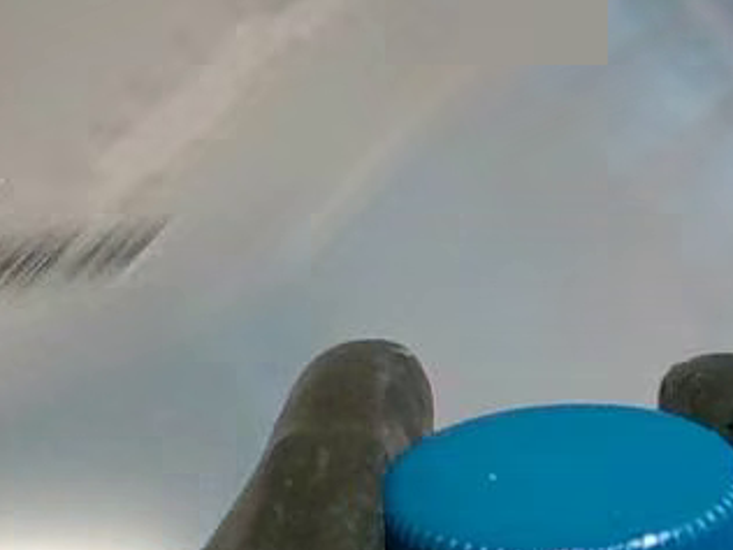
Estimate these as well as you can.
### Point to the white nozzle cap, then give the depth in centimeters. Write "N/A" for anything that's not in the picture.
N/A

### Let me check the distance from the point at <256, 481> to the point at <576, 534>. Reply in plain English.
They're about 2.5 centimeters apart.

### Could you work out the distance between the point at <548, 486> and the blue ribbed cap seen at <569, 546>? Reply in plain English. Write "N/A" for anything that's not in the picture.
0.8 centimeters

